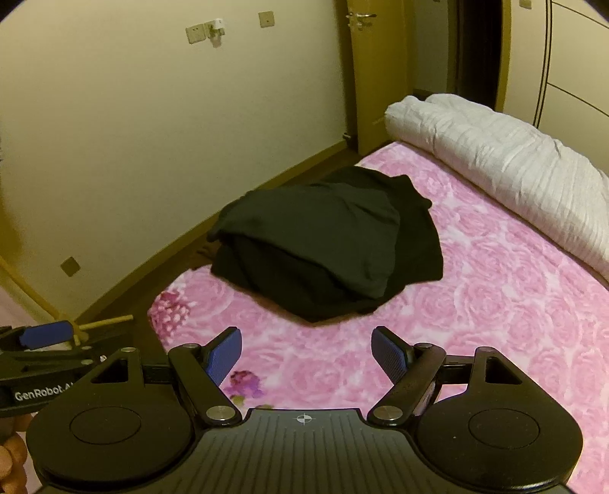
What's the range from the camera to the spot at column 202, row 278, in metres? Approximately 0.446 m.
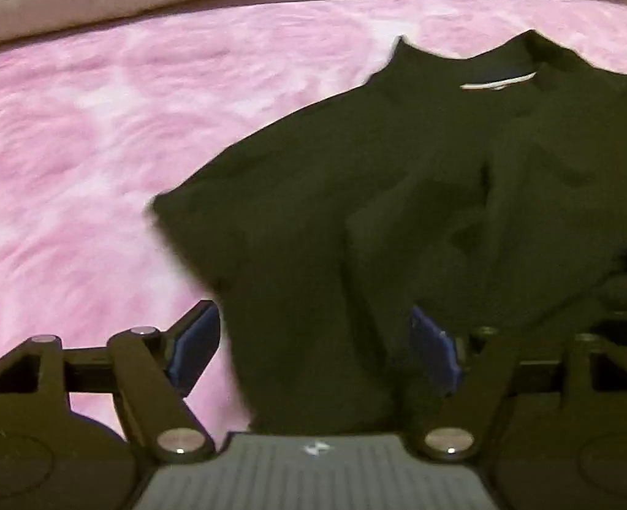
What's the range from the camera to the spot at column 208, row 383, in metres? Approximately 0.208 m.
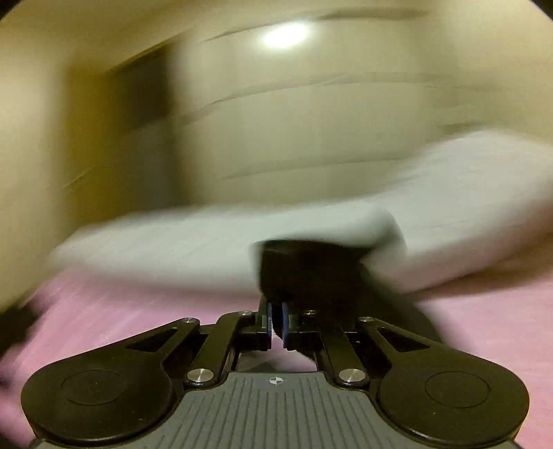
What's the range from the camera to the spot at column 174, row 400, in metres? Approximately 0.050 m.
